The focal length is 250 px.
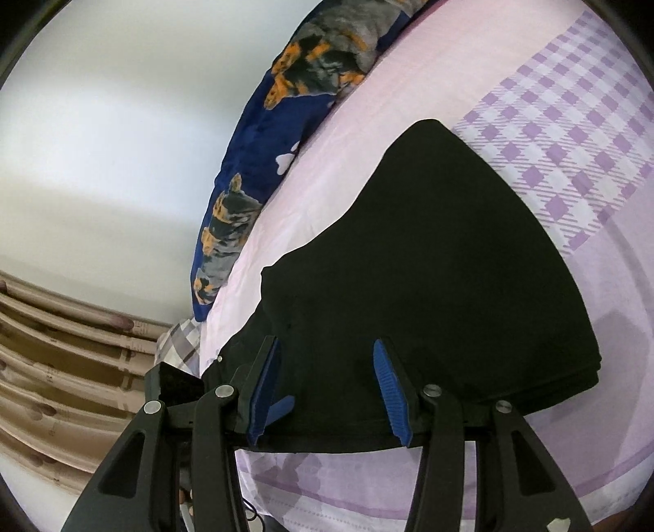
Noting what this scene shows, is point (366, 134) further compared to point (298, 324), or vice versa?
point (366, 134)

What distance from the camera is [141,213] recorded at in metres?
0.58

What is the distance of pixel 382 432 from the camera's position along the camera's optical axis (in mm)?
122

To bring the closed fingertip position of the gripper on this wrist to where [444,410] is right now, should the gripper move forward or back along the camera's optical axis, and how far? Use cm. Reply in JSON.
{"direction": "back", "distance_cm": 6.9}

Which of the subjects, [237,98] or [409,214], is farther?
[237,98]

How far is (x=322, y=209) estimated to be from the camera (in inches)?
12.03

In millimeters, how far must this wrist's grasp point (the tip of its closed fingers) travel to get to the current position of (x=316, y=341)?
66

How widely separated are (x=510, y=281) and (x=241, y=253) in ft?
1.75

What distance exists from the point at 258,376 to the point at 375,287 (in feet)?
0.34

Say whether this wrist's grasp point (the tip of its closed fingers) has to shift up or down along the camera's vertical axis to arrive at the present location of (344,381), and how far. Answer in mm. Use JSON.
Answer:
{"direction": "down", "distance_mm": 34}

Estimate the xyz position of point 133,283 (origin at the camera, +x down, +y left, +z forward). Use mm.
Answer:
(25, 780, 806)

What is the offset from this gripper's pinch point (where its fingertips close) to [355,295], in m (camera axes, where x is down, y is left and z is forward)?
(-0.024, -0.019, 0.045)

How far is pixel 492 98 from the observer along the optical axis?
0.431 ft

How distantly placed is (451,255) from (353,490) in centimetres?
19.0

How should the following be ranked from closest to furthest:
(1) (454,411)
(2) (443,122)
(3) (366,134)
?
(1) (454,411) < (2) (443,122) < (3) (366,134)

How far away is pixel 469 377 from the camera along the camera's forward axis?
0.10 meters

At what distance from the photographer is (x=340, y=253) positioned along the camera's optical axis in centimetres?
19.7

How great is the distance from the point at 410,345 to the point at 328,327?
0.07 m

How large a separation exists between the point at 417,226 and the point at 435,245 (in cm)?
1.9

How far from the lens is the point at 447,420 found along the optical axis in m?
0.06

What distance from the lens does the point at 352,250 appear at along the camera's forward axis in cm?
18.8

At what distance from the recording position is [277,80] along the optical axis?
30.2 centimetres

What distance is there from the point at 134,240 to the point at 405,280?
855mm

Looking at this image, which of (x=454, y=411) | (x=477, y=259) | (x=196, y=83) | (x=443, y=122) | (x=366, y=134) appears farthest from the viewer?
(x=196, y=83)

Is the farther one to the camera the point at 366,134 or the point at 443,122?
the point at 366,134

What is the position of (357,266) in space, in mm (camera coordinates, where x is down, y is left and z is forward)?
(-8, -22, 179)

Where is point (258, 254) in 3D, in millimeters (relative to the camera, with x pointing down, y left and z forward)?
(-43, 125, 457)
